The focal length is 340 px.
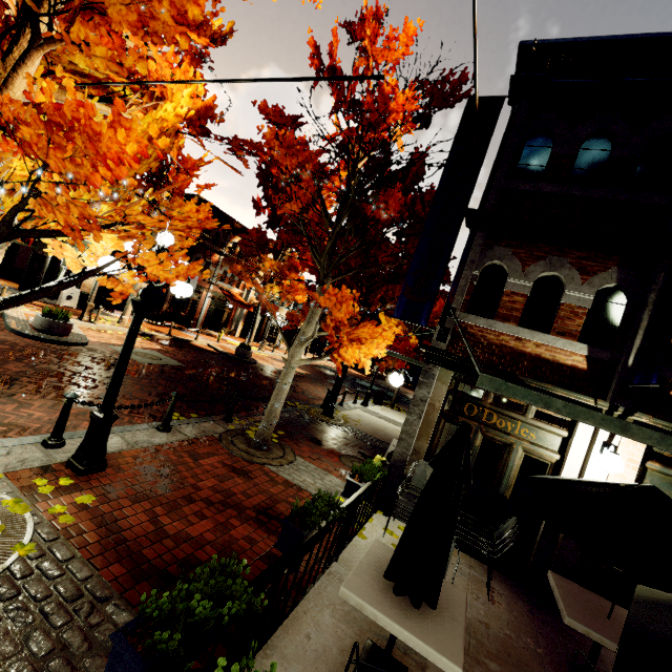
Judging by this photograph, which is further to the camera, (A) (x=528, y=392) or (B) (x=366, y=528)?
(B) (x=366, y=528)

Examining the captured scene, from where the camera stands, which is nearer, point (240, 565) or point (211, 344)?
point (240, 565)

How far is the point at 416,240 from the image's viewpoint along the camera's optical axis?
8.66m

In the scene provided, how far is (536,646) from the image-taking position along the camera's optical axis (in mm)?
4516

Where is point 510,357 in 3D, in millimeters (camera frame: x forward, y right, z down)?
(6328, 3293, 405)

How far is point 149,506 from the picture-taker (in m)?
4.67

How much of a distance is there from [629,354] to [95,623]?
771 centimetres

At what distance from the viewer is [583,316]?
5.97 metres

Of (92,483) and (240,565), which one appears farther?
(92,483)

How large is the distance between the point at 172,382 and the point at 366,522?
7991 millimetres

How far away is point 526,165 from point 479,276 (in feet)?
8.04

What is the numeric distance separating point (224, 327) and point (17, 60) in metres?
28.8

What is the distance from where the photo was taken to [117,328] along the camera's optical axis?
52.9 ft

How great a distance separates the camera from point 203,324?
2848 cm

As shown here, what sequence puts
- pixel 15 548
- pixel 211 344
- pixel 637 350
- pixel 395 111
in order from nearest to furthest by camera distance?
1. pixel 15 548
2. pixel 637 350
3. pixel 395 111
4. pixel 211 344

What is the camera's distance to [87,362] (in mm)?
10148

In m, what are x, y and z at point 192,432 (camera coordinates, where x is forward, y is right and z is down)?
(7.49, -3.19, 2.14)

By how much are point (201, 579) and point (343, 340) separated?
4.51 meters

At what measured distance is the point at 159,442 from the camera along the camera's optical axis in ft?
21.3

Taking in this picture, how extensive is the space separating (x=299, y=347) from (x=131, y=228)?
4.75 meters

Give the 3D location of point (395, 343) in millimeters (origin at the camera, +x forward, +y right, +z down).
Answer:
(12453, 2199, 292)

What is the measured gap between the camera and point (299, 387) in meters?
17.8

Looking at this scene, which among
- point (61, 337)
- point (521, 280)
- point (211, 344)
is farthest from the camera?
point (211, 344)
